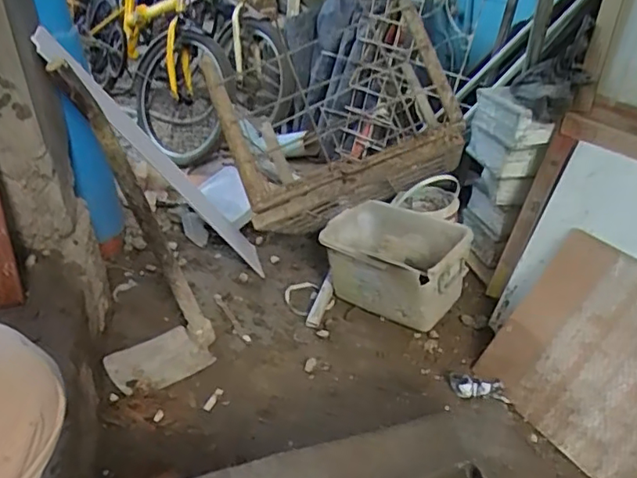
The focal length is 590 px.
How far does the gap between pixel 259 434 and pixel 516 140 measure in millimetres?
971

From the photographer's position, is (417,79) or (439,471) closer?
(439,471)

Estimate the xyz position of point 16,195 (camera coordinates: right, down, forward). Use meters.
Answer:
(-0.692, -0.099, 1.342)

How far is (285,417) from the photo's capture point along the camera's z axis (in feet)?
4.351

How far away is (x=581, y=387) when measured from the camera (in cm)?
122.6

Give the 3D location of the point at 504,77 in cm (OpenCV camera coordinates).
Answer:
(57.8, -50.1, 182.4)

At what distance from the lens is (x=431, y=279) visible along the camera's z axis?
1426 millimetres

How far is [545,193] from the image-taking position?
4.806ft

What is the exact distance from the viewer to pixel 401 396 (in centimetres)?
134.3

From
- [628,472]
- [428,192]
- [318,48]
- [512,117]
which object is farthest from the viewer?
[318,48]

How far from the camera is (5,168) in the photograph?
1302 mm

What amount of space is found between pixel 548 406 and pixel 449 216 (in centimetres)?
64.1

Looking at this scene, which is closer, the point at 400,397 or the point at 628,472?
the point at 628,472

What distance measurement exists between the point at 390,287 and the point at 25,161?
2.997 feet

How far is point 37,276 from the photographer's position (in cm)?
141.2

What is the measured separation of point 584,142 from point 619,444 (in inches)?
26.17

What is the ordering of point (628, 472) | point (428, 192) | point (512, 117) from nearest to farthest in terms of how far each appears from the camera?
point (628, 472)
point (512, 117)
point (428, 192)

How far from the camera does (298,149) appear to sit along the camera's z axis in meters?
2.451

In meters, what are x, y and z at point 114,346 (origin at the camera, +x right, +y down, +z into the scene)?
(-0.537, 0.285, 1.539)

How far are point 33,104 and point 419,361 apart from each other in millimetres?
1078

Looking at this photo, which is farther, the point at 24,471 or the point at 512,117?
the point at 512,117

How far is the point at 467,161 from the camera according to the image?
6.181 ft

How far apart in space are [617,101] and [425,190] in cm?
63.5
